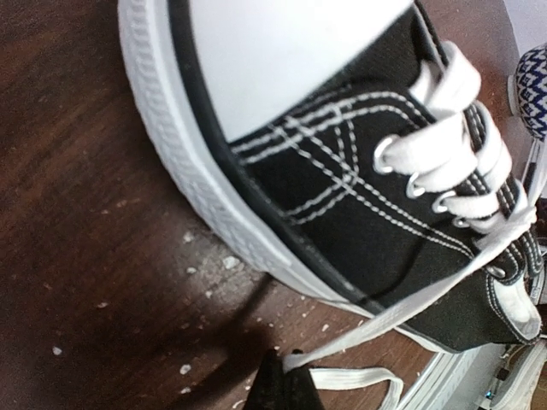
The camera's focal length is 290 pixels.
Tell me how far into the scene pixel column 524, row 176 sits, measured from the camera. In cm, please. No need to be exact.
30 cm.
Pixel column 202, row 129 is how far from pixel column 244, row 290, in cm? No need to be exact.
6 cm.
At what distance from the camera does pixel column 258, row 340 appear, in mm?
96 mm.
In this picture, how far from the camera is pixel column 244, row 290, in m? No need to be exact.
0.09 m.
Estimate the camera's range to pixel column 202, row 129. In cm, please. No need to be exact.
5 cm.
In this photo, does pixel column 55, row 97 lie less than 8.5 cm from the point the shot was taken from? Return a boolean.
True
